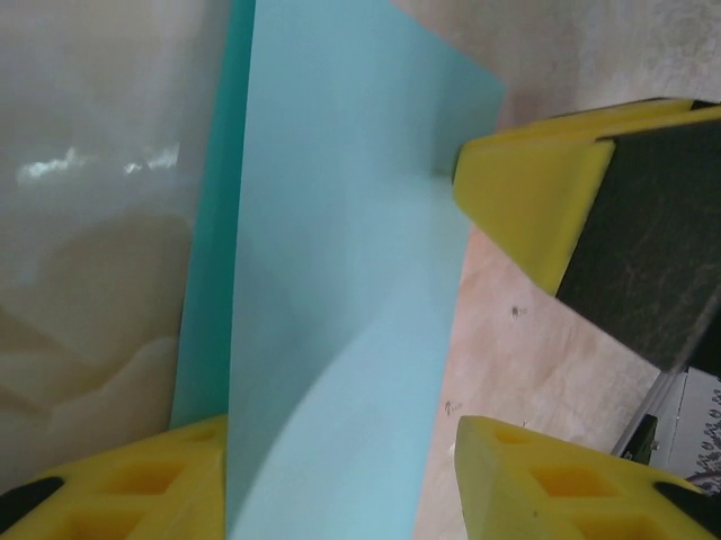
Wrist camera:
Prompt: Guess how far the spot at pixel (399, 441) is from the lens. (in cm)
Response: about 14.6 centimetres

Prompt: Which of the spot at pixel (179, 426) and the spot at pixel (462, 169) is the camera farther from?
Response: the spot at pixel (462, 169)

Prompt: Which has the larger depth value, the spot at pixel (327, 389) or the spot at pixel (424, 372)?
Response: the spot at pixel (424, 372)

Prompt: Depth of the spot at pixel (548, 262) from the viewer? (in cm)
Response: about 9.3 centimetres

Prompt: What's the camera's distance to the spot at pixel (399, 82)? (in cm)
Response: about 11.2 centimetres

